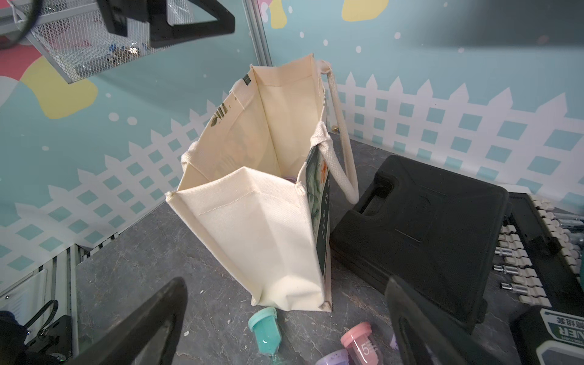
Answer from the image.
Question: Please indicate whether the pink hourglass at column 363, row 346 is to the left or right of the robot's gripper in the image.
Answer: right

Question: Against the pink hourglass at column 363, row 346, is the mint hourglass at column 265, row 325 positioned right or left in this shot?
Answer: left

Question: Looking at the photo, should the gripper move up or down to decrease its distance from the pink hourglass at column 363, row 346?
Answer: down

Question: So the gripper's too far from the mint hourglass at column 265, row 325 — which way should it move in the image, up or down?
Answer: down

